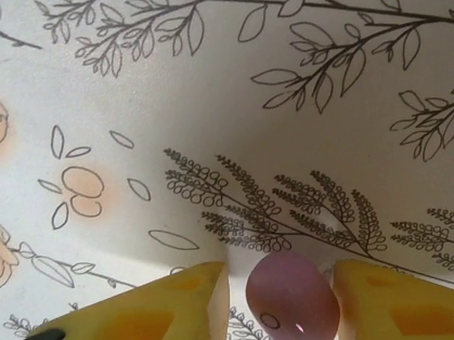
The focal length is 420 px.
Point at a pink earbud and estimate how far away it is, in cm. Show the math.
Location: (290, 298)
Edges: (266, 332), (322, 275)
Span in pixels = √((322 − 266)² + (332 − 275)²) = 80 px
Real span ≈ 1.7 cm
Distance from the camera = focal length × real span / span in pixels = 420 × 1.7 / 80 = 8.9 cm
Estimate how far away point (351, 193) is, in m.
0.085
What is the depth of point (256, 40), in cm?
7.2
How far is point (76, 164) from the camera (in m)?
0.086
